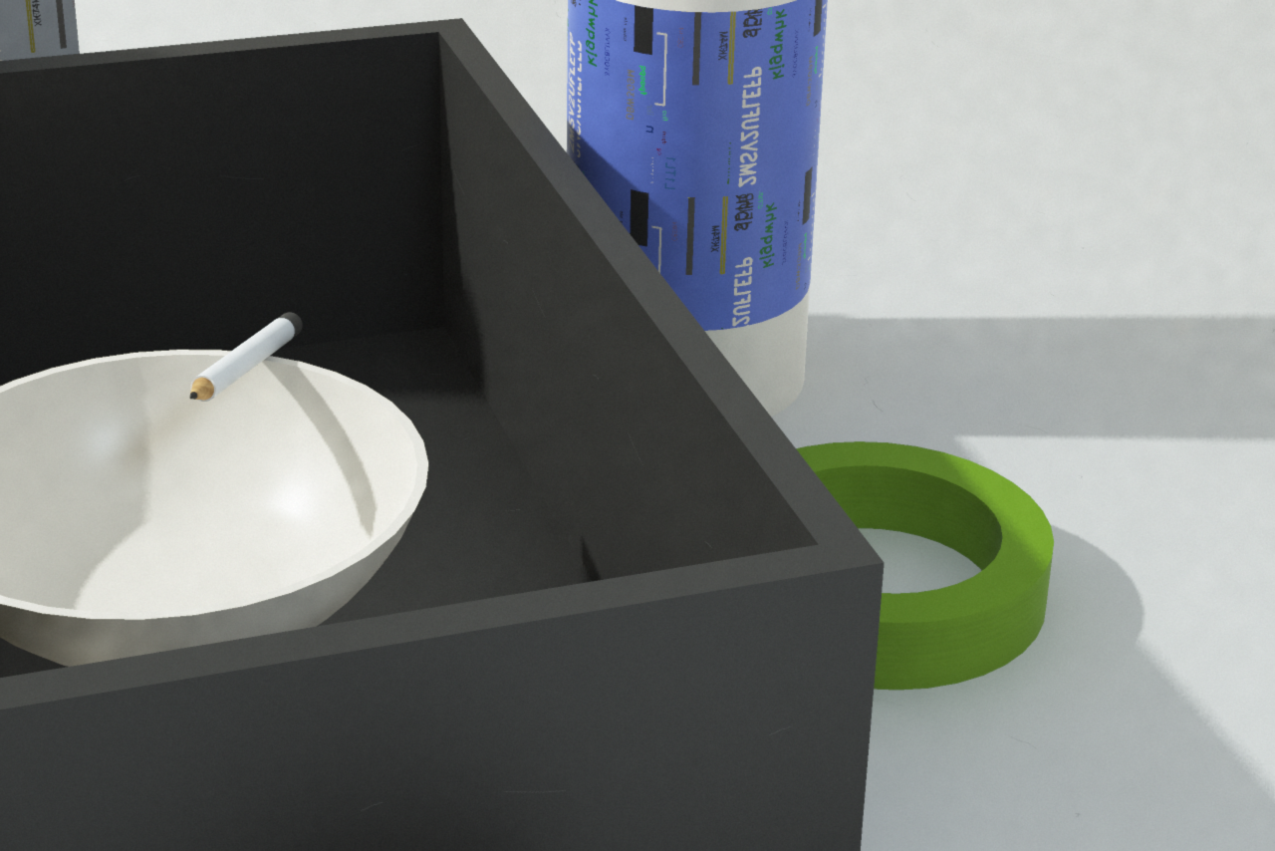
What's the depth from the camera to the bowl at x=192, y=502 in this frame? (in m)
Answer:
0.721 meters
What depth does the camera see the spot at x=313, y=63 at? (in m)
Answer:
0.864 meters
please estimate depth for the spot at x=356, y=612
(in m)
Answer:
0.761 meters
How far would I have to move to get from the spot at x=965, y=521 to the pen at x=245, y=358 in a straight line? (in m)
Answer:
0.243 meters
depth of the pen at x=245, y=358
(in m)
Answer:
0.700 meters
